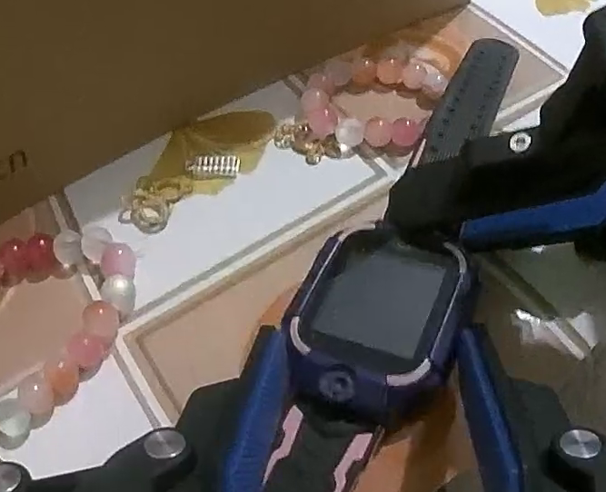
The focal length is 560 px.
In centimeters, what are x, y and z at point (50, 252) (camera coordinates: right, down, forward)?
(-7.6, 0.3, 15.5)

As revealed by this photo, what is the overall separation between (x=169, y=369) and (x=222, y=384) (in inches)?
1.70

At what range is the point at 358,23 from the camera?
203mm

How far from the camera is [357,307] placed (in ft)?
0.406

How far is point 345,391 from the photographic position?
0.115m

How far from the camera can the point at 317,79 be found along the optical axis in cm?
19.7

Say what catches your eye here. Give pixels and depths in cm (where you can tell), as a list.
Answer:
- bead bracelet (7, 335)
- gold chain (171, 199)
- watch (375, 326): 12.0 cm

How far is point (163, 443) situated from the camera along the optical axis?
83mm

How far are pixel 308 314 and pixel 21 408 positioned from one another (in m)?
0.080

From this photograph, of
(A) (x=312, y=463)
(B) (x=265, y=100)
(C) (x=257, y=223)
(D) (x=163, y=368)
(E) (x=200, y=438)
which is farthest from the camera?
(B) (x=265, y=100)

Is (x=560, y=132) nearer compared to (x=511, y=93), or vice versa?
(x=560, y=132)

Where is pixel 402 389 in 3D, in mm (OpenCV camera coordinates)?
(20, 30, 112)

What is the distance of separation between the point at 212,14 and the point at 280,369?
0.110 m

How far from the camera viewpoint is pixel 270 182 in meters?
0.174

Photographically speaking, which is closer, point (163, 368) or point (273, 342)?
point (273, 342)

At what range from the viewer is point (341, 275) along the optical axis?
0.425 feet

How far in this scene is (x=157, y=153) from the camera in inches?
7.17

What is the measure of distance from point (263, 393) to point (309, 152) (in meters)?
0.099
